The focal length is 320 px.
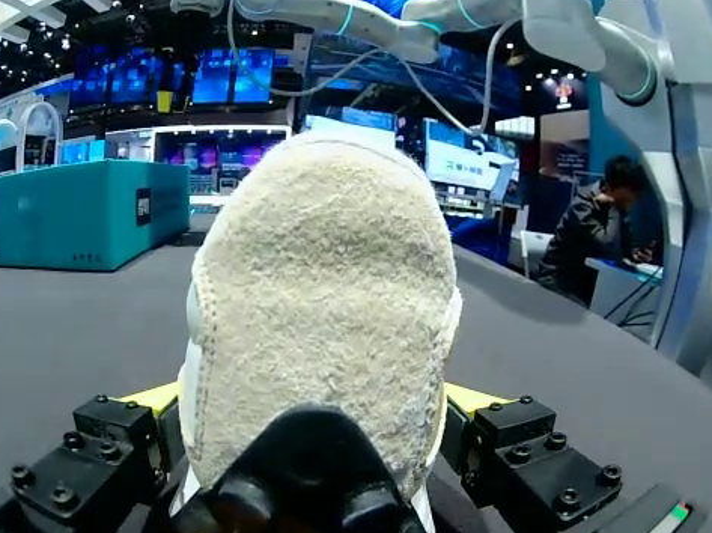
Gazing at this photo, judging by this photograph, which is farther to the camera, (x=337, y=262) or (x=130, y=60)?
(x=130, y=60)

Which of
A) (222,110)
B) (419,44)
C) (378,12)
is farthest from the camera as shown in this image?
(222,110)

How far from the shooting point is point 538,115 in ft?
13.94

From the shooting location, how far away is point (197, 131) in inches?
194.41

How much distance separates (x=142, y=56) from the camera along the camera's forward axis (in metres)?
3.74

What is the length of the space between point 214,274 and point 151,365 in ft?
0.51

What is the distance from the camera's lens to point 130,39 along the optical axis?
3.49m

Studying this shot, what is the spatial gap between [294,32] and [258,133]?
2.02 metres

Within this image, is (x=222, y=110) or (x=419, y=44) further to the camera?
(x=222, y=110)

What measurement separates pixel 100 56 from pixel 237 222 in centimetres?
683.0

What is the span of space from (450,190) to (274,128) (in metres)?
3.83

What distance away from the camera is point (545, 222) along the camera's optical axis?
4264 millimetres

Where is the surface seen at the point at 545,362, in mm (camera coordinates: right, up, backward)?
(153, -75, -214)

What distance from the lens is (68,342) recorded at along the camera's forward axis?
15.7cm

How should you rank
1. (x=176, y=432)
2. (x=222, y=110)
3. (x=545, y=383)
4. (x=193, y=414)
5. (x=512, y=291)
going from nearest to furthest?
(x=193, y=414)
(x=176, y=432)
(x=545, y=383)
(x=512, y=291)
(x=222, y=110)

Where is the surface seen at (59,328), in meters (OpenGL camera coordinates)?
(-0.236, -0.050, -0.169)

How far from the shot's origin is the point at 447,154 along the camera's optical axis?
2.50 metres

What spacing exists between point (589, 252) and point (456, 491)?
144.3cm

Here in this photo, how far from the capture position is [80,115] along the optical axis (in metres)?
3.81

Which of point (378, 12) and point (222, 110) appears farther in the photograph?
point (222, 110)

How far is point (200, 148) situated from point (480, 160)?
475.5cm

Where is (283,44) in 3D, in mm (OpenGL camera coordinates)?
(-1183, 3939, -4534)

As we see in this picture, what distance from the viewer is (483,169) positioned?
2597 millimetres
